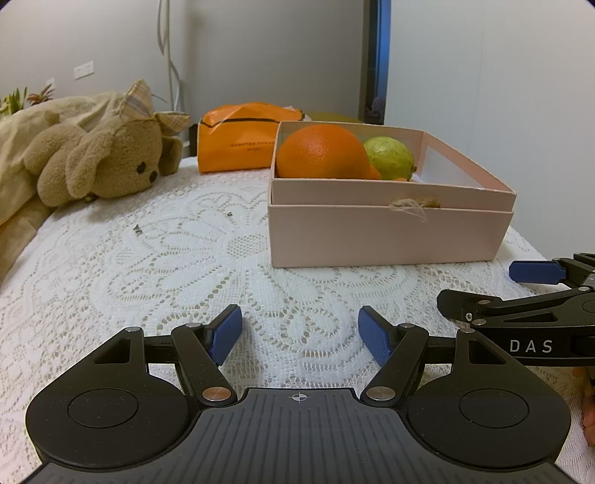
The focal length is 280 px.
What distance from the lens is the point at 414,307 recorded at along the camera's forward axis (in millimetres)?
168

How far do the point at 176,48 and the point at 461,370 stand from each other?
6.406ft

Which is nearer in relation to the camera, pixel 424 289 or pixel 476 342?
pixel 476 342

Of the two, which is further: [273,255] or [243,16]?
[243,16]

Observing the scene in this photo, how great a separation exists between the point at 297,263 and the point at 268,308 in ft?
0.143

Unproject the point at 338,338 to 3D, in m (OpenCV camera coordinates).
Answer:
(0.023, 0.052, 0.150)

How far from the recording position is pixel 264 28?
1363mm

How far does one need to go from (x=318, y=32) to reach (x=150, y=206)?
1.815 m

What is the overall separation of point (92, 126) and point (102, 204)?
31.9 centimetres

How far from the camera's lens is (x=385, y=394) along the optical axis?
0.061 meters

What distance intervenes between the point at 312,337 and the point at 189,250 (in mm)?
126

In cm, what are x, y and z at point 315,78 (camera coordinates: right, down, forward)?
(12.1, -112.7, 163.1)

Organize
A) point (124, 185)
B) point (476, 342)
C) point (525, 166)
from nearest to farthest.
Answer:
point (476, 342)
point (124, 185)
point (525, 166)

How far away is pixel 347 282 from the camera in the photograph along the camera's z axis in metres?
0.188

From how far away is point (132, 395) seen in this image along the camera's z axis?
0.053 metres

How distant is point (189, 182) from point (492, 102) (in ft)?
2.011

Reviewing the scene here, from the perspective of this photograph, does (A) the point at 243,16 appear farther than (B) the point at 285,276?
Yes

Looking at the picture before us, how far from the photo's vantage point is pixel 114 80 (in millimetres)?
1278

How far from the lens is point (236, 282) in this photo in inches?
7.39

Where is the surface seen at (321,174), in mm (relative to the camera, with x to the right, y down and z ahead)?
(15, -46, 175)

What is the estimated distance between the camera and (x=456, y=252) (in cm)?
19.8

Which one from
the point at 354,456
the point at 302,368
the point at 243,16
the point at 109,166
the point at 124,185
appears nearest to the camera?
the point at 354,456

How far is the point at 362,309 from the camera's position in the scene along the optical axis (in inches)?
5.68
